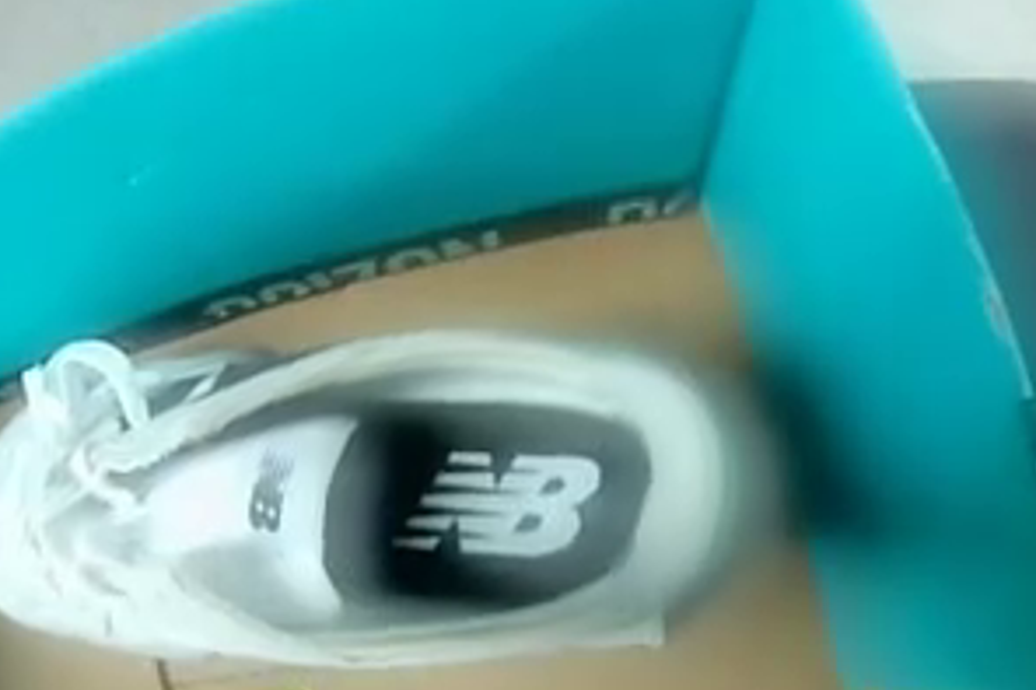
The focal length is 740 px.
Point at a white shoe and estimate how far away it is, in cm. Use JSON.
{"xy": [407, 499], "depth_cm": 21.4}
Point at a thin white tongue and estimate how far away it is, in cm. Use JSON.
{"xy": [236, 513], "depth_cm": 16.3}
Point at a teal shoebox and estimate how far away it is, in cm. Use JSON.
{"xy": [351, 113], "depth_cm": 16.8}
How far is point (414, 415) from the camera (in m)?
0.21
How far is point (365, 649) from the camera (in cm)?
16.4
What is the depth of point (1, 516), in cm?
19.9
